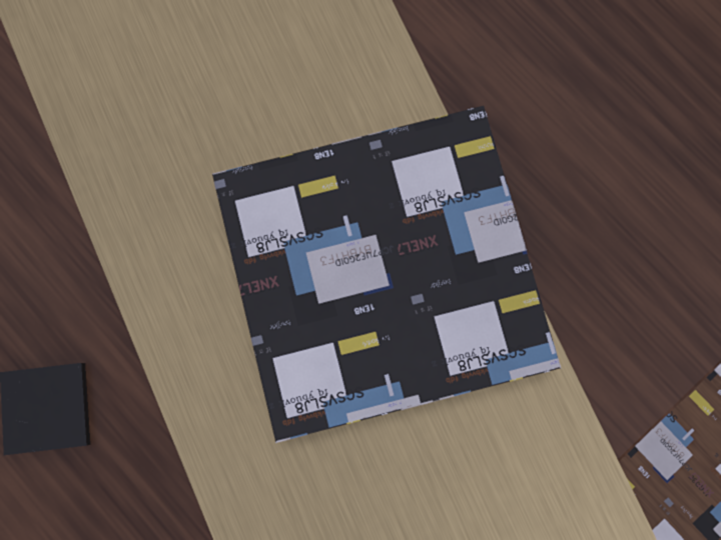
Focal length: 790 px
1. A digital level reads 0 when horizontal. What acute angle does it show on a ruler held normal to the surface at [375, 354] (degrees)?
90°.
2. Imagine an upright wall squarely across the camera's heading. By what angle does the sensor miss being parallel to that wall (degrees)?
81°.
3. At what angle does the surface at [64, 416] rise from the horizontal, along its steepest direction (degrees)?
0°.
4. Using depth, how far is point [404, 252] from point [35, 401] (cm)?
22.5 cm.
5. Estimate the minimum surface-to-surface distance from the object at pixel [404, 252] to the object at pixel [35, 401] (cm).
9.9 cm.
